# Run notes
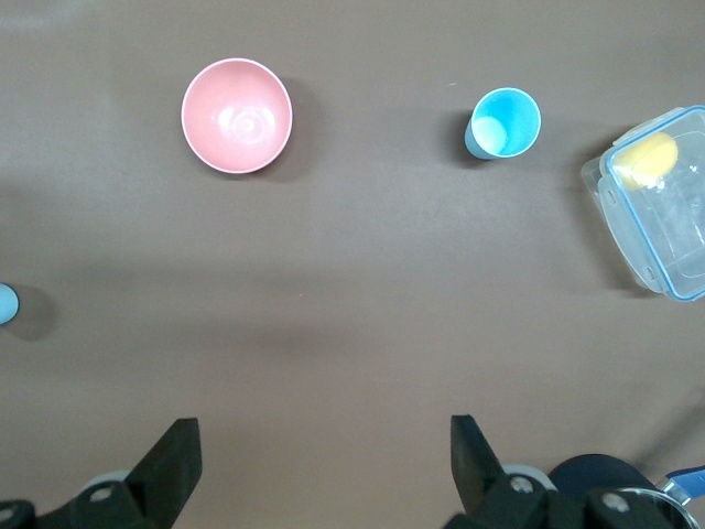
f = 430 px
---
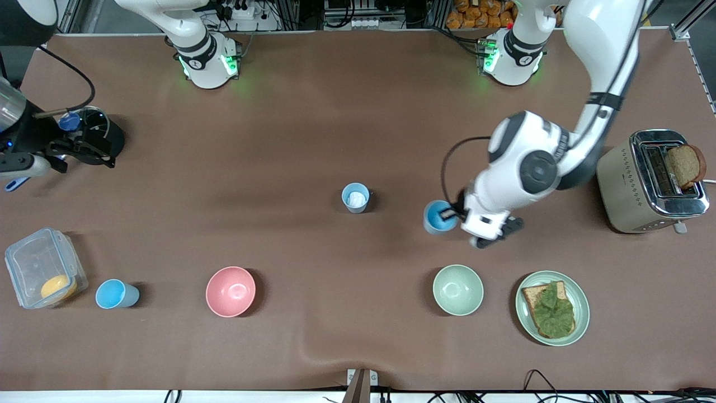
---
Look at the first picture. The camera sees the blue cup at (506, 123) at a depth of 530 mm.
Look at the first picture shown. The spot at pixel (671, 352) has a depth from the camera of 563 mm.
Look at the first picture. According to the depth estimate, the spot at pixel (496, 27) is 529 mm from the camera.
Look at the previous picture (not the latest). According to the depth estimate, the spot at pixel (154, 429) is 598 mm from the camera.
